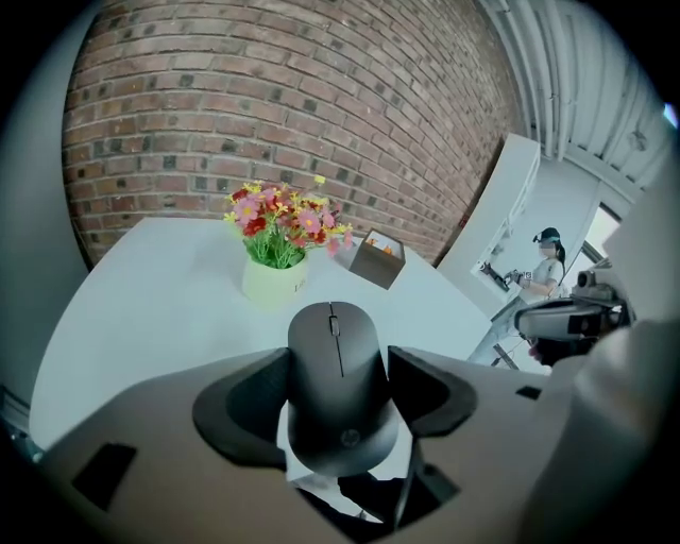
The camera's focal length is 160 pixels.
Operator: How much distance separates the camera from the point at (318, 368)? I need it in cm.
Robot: 7.8 cm.
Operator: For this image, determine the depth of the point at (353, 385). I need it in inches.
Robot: 2.9 in.
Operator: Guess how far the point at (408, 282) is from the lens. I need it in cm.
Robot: 53.2 cm.
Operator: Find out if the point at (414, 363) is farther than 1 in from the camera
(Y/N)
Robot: Y.
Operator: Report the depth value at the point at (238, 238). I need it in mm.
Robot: 394 mm.
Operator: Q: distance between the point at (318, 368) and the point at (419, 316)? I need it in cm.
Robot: 38.9 cm.
